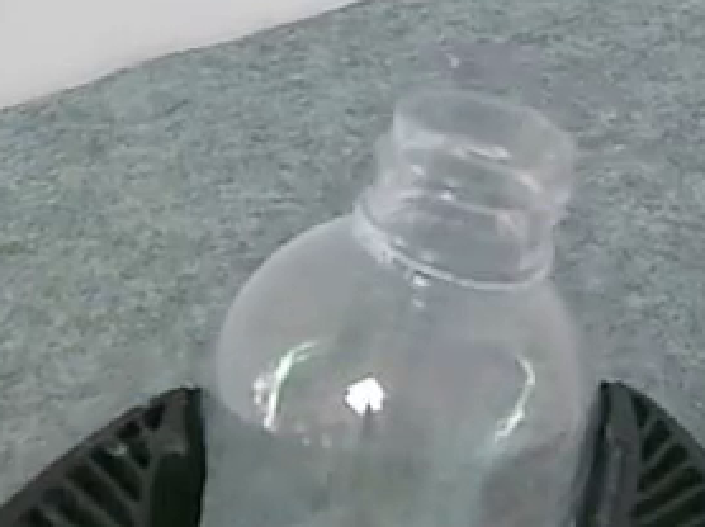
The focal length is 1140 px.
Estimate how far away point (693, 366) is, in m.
0.327
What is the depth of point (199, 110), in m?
0.456
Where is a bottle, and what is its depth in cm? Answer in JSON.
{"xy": [407, 388], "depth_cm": 12.9}
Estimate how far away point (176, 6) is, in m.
0.487
